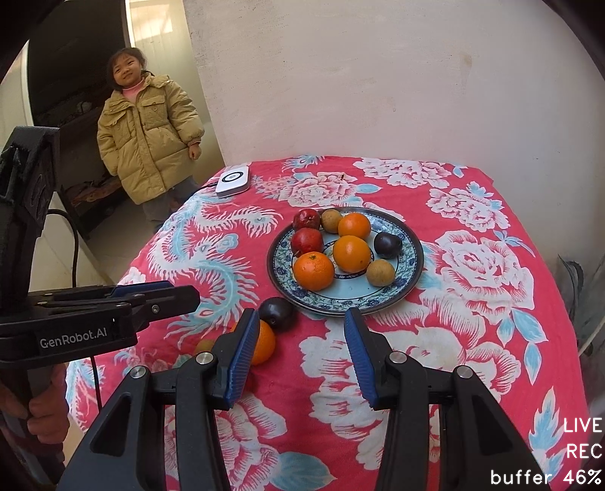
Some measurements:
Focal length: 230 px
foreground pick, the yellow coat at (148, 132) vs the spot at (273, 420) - the spot at (273, 420)
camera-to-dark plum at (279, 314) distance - 16.9 cm
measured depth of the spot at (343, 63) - 29.4 cm
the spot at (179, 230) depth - 32.2 cm
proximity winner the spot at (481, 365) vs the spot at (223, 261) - the spot at (481, 365)
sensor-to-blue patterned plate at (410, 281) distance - 17.6 cm
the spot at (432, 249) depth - 21.7 cm
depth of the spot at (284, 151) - 44.1 cm
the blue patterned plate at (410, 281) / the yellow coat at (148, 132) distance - 95.3 cm
